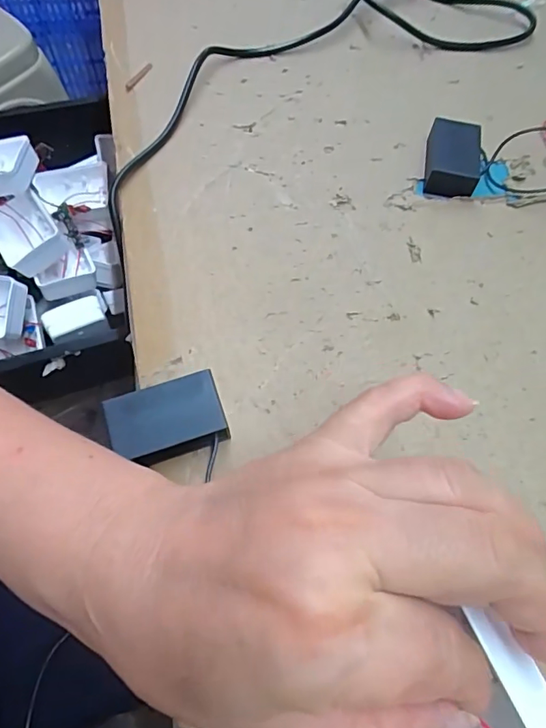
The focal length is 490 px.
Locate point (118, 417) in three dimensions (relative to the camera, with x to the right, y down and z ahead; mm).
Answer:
(-64, 22, 206)

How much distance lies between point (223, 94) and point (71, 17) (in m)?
1.438

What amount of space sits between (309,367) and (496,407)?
90mm

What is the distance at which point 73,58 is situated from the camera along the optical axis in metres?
1.454

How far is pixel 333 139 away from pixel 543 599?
28.1 cm

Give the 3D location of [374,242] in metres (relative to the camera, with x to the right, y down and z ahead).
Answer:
(0.057, -0.069, 0.276)

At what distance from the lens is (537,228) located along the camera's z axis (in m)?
0.287

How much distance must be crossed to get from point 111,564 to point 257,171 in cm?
24.0

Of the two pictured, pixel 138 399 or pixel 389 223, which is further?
pixel 389 223

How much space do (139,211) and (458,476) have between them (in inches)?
9.00

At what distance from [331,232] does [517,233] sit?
0.109 metres

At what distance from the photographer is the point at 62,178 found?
570mm

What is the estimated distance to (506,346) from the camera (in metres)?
0.247

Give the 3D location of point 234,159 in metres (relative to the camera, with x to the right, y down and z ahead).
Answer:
(-0.023, -0.126, 0.303)

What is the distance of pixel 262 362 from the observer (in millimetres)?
238

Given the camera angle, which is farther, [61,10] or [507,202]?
[61,10]

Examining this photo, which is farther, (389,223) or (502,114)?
(502,114)

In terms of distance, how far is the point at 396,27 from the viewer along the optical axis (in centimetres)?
36.8

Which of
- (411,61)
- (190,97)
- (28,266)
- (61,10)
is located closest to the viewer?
(190,97)

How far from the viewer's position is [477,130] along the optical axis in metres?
0.300

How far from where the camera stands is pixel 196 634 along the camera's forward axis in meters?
0.117

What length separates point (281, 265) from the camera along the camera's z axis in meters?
0.266

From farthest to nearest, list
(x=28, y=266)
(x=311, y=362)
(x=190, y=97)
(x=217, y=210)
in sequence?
(x=28, y=266) > (x=190, y=97) > (x=217, y=210) > (x=311, y=362)
